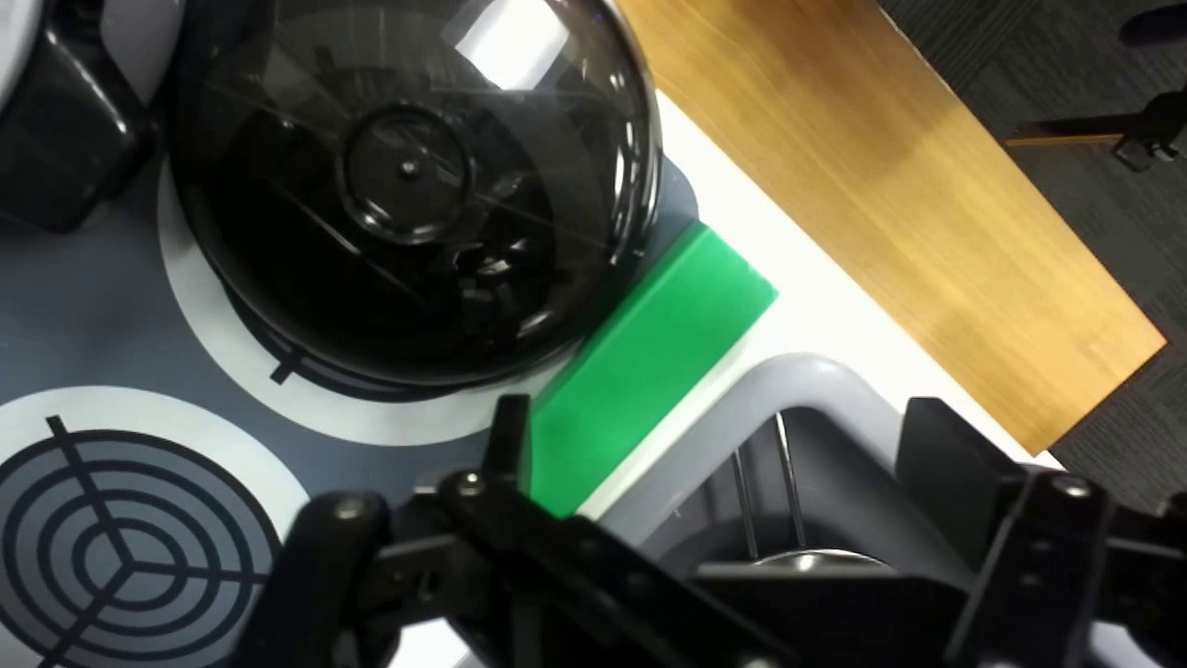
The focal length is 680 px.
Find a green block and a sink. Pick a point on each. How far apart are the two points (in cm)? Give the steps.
Green block: pixel (639, 372), depth ~ 18.4 cm
Sink: pixel (807, 376), depth ~ 20.2 cm
Difference in the image plane ~ 5.1 cm
Depth difference = 20.2 - 18.4 = 1.8 cm
Distance = sqrt(difference in the image plane**2 + depth difference**2) = sqrt(5.1**2 + 1.8**2) = 5.4 cm
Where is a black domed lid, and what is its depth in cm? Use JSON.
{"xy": [409, 305], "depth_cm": 17.9}
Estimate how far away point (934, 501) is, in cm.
14.5
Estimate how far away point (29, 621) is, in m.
0.212
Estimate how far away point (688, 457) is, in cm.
20.9
